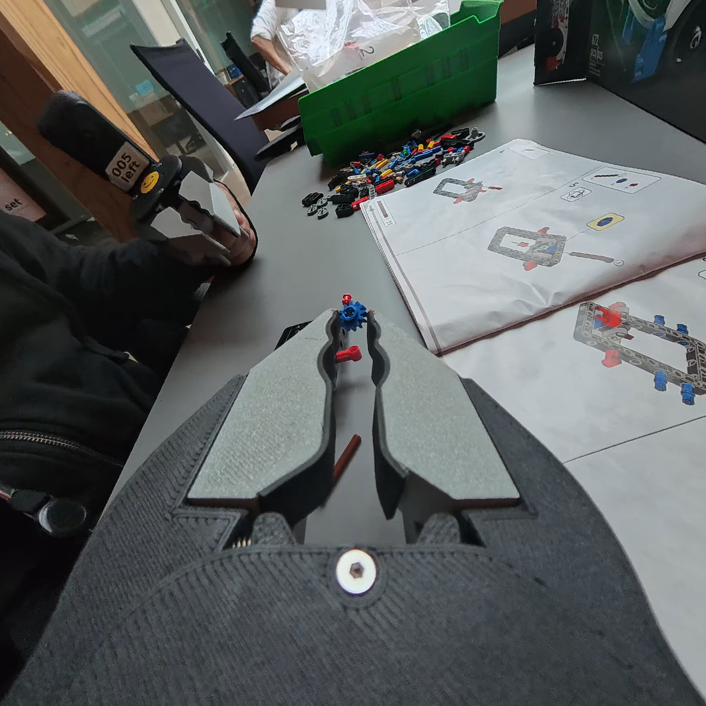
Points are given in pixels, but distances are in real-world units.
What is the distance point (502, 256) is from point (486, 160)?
0.614 feet

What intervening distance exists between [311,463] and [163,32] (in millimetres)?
5425

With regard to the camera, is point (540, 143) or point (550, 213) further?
point (540, 143)

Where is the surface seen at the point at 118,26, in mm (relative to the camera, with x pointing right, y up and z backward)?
(-2376, 3312, -3285)

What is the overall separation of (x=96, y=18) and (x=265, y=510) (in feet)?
16.89

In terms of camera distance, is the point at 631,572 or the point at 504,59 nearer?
the point at 631,572

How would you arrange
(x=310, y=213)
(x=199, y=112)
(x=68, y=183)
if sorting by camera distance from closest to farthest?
(x=310, y=213) < (x=68, y=183) < (x=199, y=112)

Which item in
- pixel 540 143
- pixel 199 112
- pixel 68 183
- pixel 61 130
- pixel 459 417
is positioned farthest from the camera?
pixel 199 112

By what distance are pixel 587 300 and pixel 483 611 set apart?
0.20 metres

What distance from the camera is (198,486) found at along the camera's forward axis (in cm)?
6.7

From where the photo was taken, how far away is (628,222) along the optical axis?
209mm

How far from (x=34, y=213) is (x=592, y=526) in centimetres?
89.8

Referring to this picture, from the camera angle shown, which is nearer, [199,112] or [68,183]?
[68,183]

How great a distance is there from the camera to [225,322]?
34.1 centimetres

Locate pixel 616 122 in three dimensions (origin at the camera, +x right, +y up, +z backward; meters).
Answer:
(0.258, 0.225, -0.316)

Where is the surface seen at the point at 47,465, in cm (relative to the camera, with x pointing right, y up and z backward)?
(-22.2, -8.2, -24.4)

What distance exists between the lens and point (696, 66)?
0.25 meters

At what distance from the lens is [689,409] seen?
141mm

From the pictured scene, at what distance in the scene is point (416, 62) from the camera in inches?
16.93

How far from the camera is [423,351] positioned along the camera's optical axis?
10.7cm

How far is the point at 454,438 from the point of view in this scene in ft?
0.25

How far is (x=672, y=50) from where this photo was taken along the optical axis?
268 mm

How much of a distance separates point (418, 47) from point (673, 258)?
0.42m
